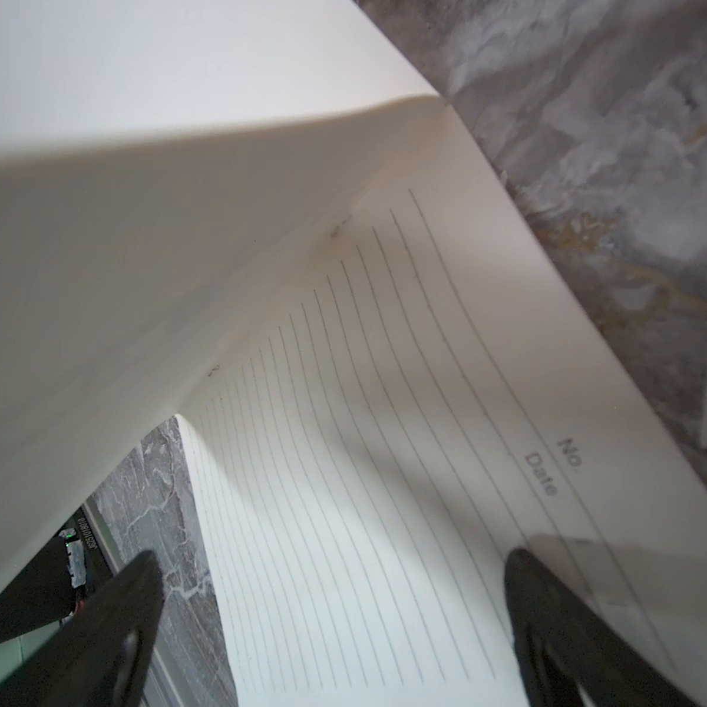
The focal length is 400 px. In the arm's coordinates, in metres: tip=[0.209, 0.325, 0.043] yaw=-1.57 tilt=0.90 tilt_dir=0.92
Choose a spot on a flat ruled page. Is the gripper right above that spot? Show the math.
Flat ruled page: pixel (376, 458)
Spot straight below the gripper: (417, 533)
Gap right in the image ≈ -0.016 m
Gap up in the image ≈ 0.018 m
Image right, in the arm's axes = (cos(yaw), sin(yaw)) = (cos(-1.57), sin(-1.57)) = (0.001, -1.000)
Image up, in the arm's axes = (-sin(yaw), cos(yaw)) = (1.000, 0.001)
Move = gap right × image right + gap up × image up = -0.016 × (0.001, -1.000) + 0.018 × (1.000, 0.001) = (0.018, 0.016) m
New position = tip + move = (0.209, 0.325) + (0.018, 0.016) = (0.227, 0.341) m
Distance to move = √(0.018² + 0.016²) = 0.024 m
Lined up (within 0.02 m)? 0.024 ≥ 0.02, so no
